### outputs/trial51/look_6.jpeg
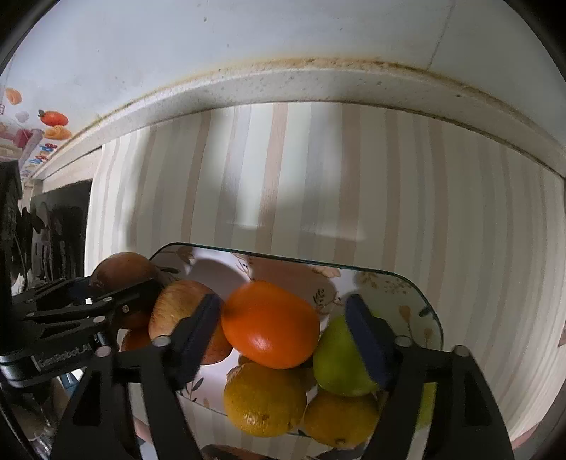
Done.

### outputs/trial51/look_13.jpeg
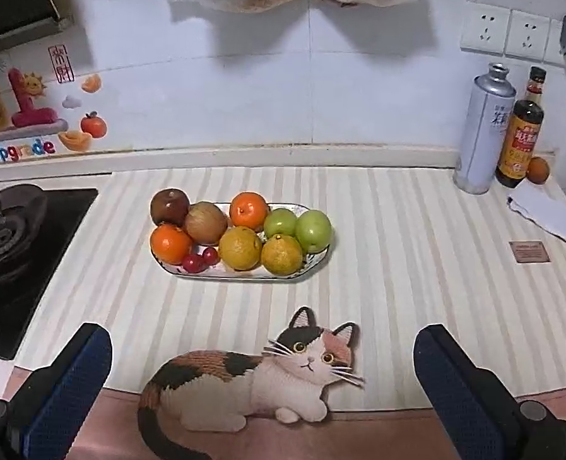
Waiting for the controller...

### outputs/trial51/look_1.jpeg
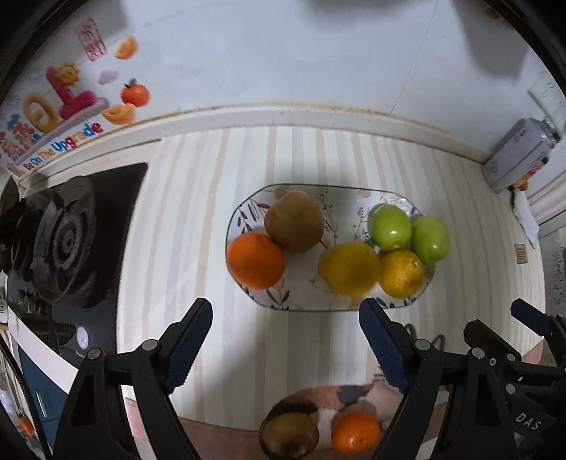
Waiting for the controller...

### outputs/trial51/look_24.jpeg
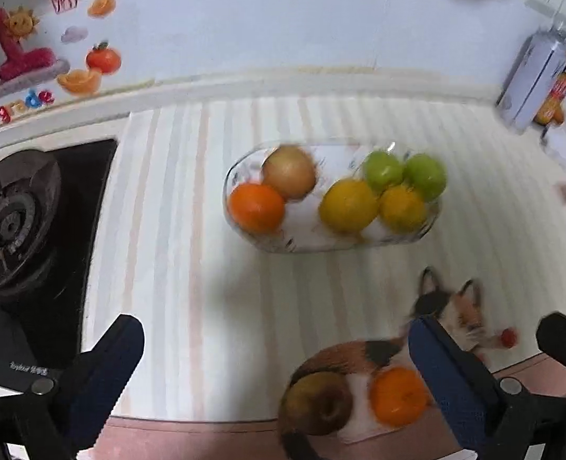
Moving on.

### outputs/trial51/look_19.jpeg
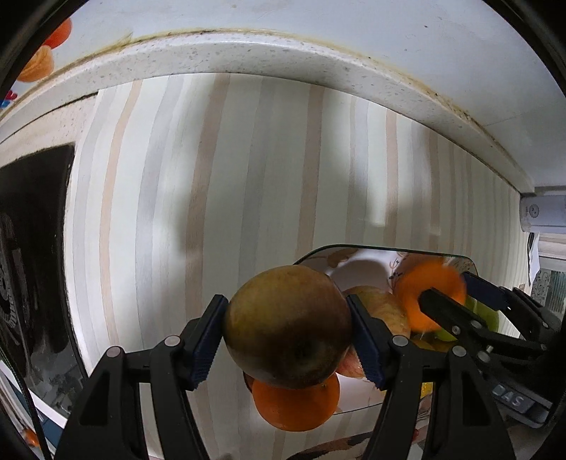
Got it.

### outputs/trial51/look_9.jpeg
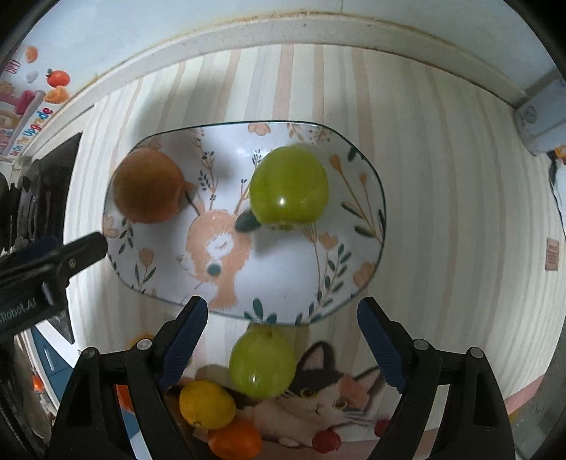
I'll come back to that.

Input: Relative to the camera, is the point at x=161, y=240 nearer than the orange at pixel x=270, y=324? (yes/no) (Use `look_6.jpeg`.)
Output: No
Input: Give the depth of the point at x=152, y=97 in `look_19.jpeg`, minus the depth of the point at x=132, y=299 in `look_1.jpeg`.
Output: -124 millimetres
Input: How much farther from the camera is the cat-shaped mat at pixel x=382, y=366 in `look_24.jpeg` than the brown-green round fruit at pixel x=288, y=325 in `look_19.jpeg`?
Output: 243 millimetres
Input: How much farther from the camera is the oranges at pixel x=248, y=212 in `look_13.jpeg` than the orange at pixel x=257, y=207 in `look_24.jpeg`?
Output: 262 millimetres
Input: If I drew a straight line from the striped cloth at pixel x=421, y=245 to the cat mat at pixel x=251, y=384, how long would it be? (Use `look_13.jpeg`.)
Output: 348 millimetres
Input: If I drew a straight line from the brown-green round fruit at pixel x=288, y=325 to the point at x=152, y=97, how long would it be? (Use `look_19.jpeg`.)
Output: 205 millimetres
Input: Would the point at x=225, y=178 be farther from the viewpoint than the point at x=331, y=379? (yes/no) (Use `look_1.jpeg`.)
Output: Yes
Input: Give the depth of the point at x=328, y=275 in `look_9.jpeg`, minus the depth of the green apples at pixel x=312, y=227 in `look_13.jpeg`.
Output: -387 millimetres
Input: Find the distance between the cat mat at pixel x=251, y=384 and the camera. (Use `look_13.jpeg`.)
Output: 460 millimetres
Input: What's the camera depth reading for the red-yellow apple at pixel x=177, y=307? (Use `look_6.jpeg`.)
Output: 125 millimetres
